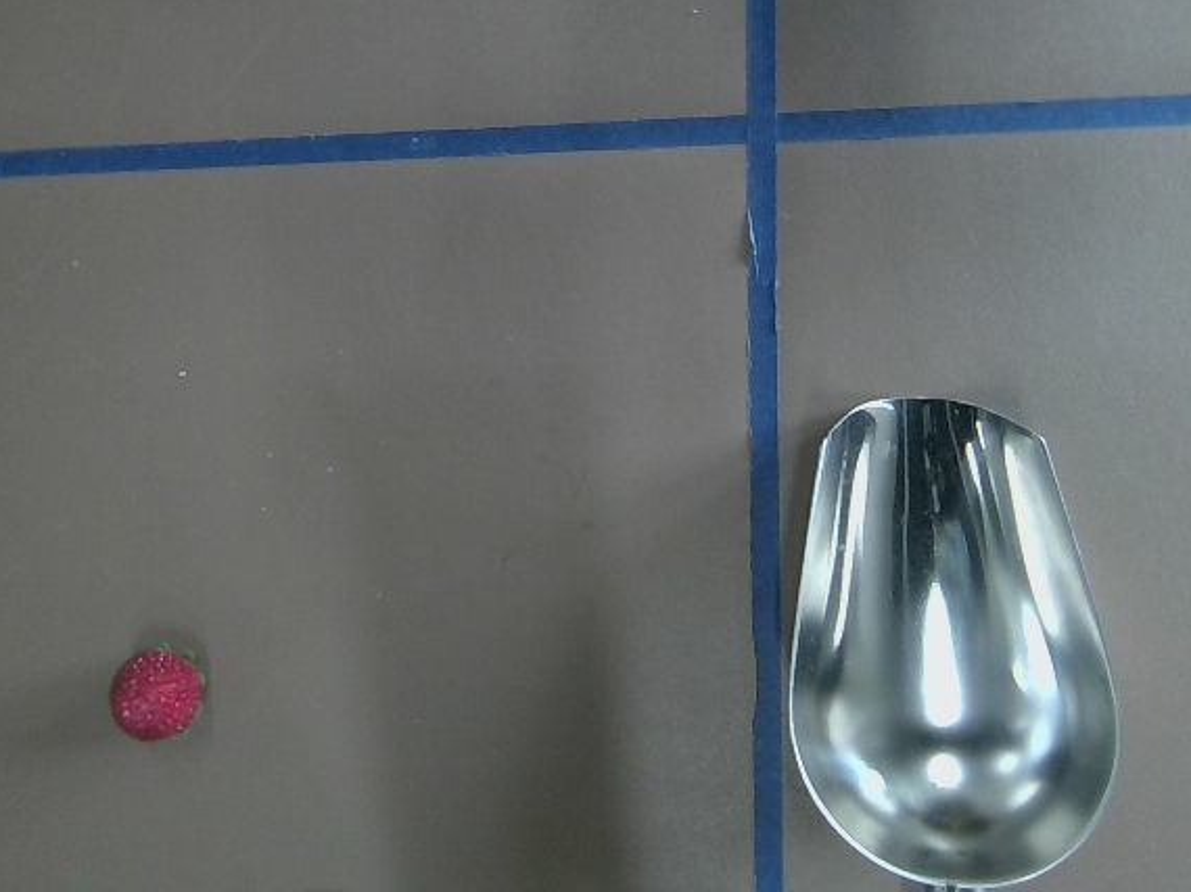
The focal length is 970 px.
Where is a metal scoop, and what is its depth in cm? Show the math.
Position in the image: (958, 705)
Edge pixels: (795, 644), (1102, 644)
Apparent span = 1102 - 795 = 307 px
Physical span ≈ 9.6 cm
Distance from the camera = focal length * physical span / apparent span = 970 * 9.6 / 307 = 30.3 cm
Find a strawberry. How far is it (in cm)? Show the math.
Position in the image: (157, 688)
Edge pixels: (156, 650), (156, 740)
Apparent span = 740 - 650 = 90 px
Physical span ≈ 3.1 cm
Distance from the camera = focal length * physical span / apparent span = 970 * 3.1 / 90 = 33.4 cm
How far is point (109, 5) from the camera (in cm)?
36.1
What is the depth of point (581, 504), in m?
0.346
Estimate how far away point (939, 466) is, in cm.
32.0
